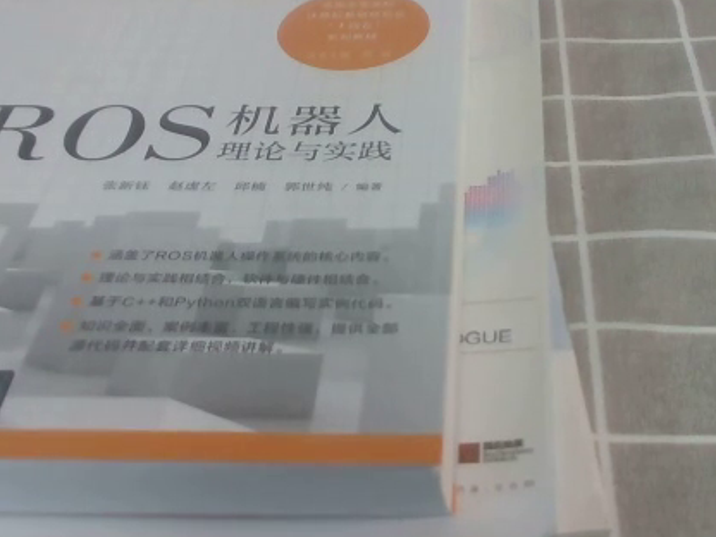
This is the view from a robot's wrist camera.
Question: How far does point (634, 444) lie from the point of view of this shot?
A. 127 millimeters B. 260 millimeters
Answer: B

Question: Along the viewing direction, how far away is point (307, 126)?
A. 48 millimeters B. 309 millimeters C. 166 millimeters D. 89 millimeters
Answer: B

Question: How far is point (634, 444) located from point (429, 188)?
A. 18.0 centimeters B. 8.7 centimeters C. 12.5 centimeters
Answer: B

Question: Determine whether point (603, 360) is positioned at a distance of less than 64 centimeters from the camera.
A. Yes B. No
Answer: A

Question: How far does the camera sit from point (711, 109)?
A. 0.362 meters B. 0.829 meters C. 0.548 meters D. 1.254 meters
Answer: A

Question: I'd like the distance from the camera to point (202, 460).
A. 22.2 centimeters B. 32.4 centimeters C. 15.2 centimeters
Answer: A

